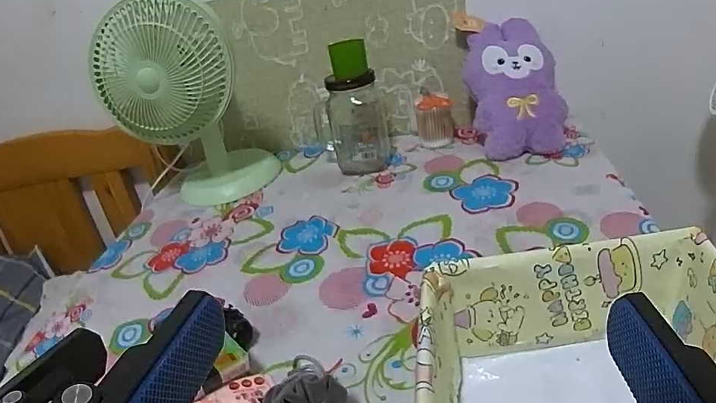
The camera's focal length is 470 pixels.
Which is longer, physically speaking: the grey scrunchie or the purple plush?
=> The purple plush.
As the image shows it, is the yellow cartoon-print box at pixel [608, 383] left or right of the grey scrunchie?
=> Right.
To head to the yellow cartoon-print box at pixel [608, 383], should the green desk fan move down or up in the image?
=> Down.
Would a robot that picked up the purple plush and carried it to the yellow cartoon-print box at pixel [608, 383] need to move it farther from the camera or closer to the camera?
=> Closer.
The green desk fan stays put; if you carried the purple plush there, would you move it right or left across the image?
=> Left.
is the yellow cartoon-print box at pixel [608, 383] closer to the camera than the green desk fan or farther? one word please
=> Closer.
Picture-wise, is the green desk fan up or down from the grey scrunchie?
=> Up.
